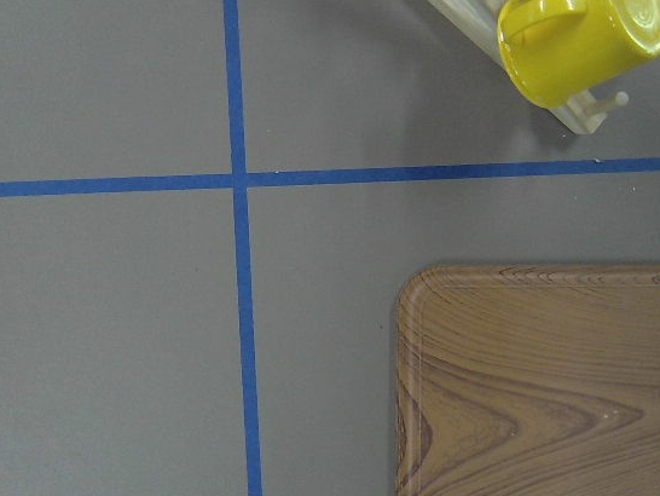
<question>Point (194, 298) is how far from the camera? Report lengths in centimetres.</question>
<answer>39.4 cm</answer>
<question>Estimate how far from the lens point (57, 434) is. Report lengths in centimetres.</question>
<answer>38.8 cm</answer>
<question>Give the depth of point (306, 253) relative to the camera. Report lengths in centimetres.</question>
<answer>40.1 cm</answer>
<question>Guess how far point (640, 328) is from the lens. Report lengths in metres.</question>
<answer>0.414 m</answer>
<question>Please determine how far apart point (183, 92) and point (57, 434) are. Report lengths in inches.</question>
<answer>10.0 in</answer>
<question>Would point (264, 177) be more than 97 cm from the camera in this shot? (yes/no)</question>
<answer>no</answer>
